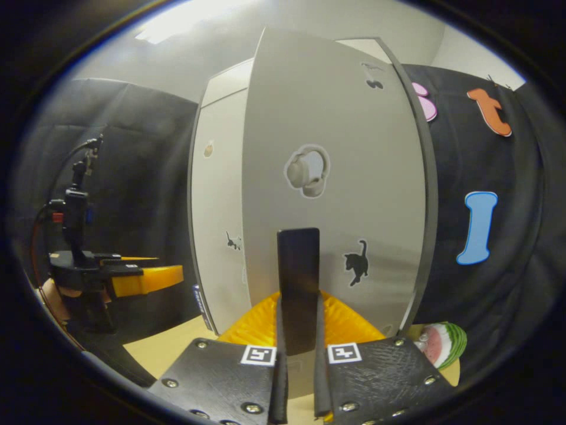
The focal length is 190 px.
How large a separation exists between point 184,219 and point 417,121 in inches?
37.11

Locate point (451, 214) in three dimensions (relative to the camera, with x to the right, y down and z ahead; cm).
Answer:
(56.2, 0.3, 44.4)

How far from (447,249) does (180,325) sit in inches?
45.07

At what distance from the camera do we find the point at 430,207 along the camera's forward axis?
0.208 m

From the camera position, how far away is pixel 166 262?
748 mm

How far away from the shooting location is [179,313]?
0.731m

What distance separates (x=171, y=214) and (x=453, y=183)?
116.4 centimetres

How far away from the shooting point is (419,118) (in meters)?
0.201

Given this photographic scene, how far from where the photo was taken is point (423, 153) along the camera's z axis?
0.208 metres

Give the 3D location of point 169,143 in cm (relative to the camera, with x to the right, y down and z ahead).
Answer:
(-60.2, -41.0, 79.8)

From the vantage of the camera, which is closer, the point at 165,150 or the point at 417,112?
the point at 417,112

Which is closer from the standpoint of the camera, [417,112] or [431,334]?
[417,112]

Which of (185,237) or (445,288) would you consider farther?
(185,237)

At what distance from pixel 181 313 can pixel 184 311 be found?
0.022m

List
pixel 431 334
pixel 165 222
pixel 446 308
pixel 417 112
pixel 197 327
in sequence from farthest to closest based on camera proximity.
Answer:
pixel 165 222
pixel 197 327
pixel 446 308
pixel 431 334
pixel 417 112

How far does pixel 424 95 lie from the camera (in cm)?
44.1

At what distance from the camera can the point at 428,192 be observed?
208 mm

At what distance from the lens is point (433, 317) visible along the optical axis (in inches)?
18.92

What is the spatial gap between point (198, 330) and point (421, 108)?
104.8 cm

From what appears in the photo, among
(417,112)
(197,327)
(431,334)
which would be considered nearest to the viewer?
(417,112)

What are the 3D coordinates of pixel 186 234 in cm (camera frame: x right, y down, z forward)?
(-46.8, 11.4, 82.3)

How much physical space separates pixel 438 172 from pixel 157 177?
1173mm

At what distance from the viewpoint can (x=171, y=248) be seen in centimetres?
77.3
